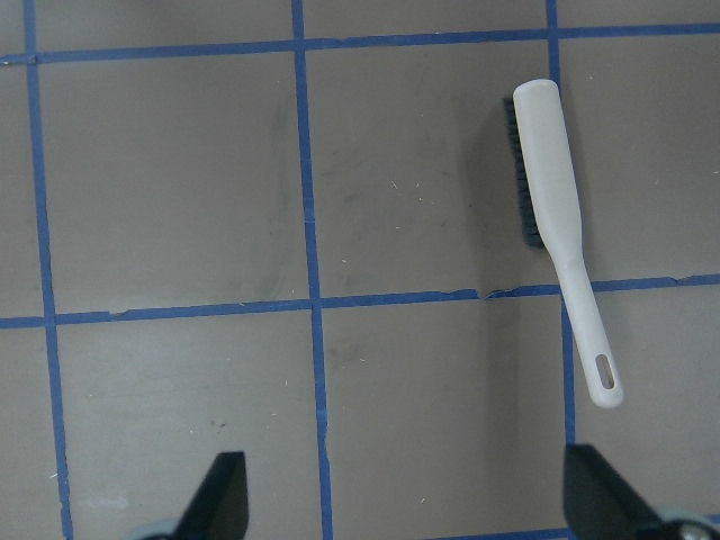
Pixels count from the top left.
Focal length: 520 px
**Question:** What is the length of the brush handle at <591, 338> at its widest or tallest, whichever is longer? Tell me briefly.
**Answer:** Best guess, 4.7 in.

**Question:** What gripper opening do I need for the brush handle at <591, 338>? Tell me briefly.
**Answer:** 0.9 in

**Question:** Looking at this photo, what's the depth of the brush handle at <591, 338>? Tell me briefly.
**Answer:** About 16.5 in from the camera.

